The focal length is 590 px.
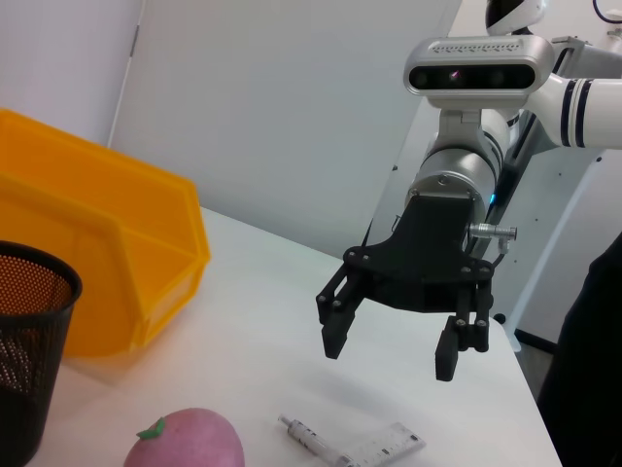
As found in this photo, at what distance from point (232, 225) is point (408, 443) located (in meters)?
0.428

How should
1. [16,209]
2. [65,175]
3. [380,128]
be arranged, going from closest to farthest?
[16,209], [65,175], [380,128]

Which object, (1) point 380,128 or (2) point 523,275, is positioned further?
(2) point 523,275

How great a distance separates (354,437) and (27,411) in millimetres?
245

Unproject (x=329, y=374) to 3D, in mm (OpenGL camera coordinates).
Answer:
(23, -125, -537)

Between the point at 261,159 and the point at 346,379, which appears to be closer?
the point at 346,379

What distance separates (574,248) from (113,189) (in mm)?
2736

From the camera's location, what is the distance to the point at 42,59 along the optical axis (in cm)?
61.9

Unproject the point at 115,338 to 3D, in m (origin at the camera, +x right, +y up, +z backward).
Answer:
(-0.131, -0.071, -0.413)

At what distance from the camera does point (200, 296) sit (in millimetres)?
594

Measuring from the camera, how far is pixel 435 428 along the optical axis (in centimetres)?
51.5

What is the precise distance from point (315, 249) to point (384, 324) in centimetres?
24.1

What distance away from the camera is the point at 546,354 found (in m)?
2.997

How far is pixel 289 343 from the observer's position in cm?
56.4

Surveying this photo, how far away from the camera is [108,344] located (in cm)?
41.7

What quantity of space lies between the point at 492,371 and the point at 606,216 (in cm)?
242.1

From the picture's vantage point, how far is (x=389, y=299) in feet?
1.356

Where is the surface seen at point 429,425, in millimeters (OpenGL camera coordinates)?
(108, -164, -514)

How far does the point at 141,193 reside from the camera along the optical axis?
20.38 inches

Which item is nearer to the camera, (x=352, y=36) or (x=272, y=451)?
(x=272, y=451)

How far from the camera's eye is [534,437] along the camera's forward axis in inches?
21.99

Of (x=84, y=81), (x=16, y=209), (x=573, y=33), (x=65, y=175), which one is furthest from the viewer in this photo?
(x=573, y=33)

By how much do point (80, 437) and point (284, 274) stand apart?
14.84 inches
